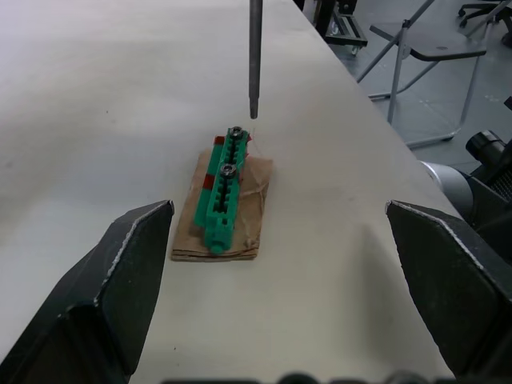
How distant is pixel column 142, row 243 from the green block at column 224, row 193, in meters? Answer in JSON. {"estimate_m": 0.031}
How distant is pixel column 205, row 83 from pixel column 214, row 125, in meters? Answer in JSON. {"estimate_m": 0.037}
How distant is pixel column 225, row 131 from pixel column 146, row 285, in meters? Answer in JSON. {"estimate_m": 0.079}
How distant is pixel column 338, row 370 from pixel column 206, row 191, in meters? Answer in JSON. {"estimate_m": 0.062}
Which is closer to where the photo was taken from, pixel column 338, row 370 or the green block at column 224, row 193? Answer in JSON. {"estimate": "pixel column 338, row 370"}
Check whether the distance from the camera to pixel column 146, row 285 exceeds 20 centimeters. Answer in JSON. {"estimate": false}
